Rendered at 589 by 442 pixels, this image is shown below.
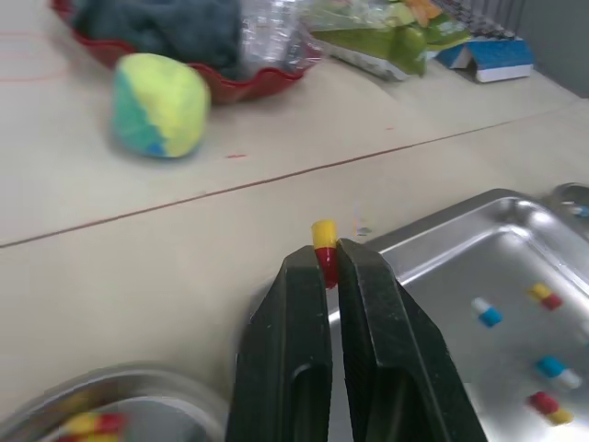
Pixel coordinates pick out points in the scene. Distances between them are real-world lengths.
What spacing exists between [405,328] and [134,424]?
0.453 feet

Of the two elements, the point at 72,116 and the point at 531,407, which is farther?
the point at 72,116

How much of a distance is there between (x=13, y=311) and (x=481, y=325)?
26.1cm

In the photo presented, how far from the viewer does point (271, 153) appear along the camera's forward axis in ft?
0.98

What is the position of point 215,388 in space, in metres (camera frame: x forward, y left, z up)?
(0.160, 0.036, -0.073)

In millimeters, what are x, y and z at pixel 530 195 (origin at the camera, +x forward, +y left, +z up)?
(349, -228, 27)

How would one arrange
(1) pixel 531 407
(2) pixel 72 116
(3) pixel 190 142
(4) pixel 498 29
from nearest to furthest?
(1) pixel 531 407 < (3) pixel 190 142 < (2) pixel 72 116 < (4) pixel 498 29

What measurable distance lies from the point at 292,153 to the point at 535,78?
57.8cm

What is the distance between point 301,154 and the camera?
309mm

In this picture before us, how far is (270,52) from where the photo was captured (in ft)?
1.00

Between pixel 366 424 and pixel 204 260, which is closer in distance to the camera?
pixel 366 424

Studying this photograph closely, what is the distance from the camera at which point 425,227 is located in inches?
9.95

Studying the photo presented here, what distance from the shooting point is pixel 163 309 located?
0.18 m

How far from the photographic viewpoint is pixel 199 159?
0.27m

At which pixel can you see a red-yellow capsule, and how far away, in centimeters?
(324,242), 9.8 centimeters

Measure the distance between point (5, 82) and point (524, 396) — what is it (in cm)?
42.4

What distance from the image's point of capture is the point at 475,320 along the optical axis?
234 mm

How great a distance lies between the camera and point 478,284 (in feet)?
0.84
